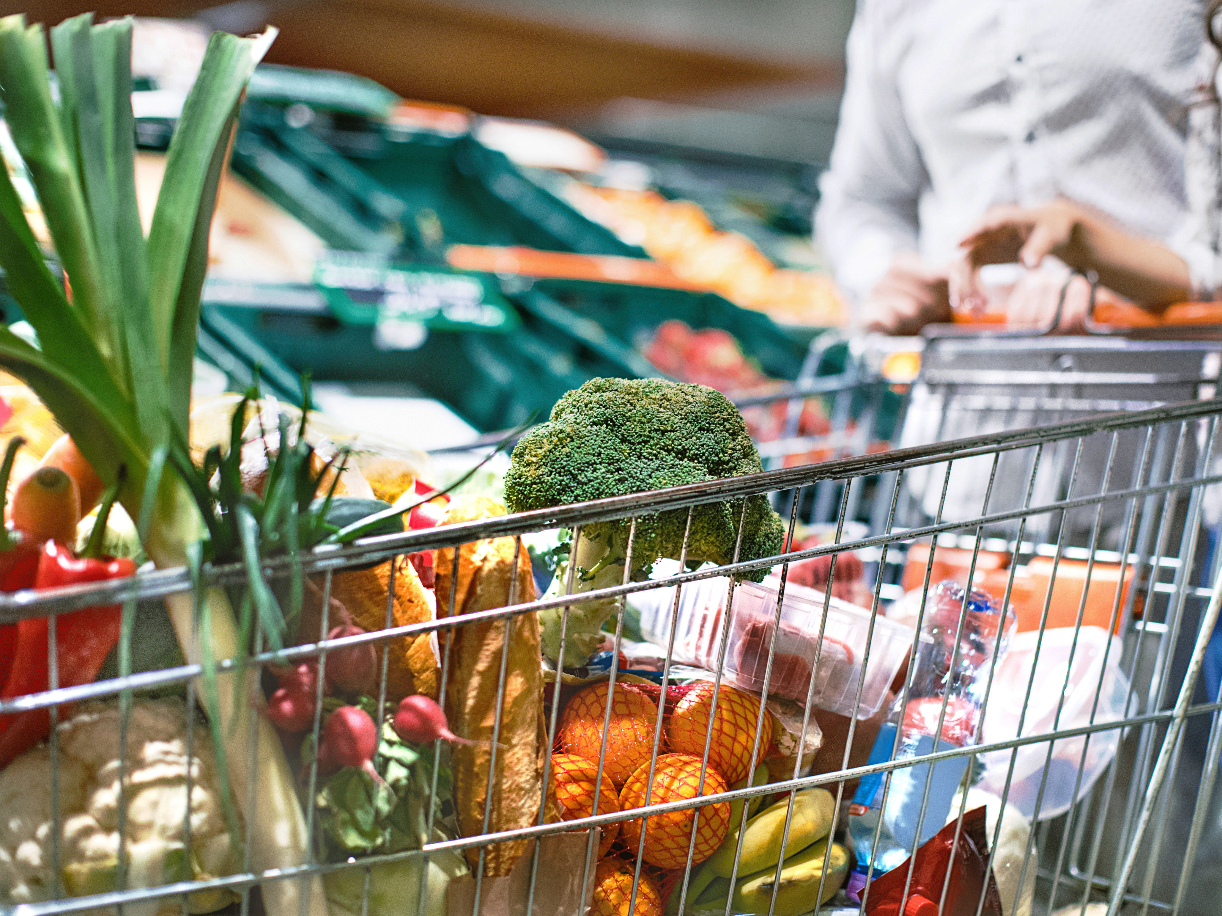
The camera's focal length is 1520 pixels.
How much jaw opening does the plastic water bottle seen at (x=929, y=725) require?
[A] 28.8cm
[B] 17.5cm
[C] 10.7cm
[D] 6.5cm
D
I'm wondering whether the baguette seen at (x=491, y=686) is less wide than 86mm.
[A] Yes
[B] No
A
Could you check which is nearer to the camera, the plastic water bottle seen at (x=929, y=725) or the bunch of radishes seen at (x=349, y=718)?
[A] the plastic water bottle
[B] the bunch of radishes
B
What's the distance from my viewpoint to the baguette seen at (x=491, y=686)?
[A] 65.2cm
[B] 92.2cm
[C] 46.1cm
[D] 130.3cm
B
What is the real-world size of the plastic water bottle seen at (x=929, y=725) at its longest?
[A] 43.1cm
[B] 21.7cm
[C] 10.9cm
B
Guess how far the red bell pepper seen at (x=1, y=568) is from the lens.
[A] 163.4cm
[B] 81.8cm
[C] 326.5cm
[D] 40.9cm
B
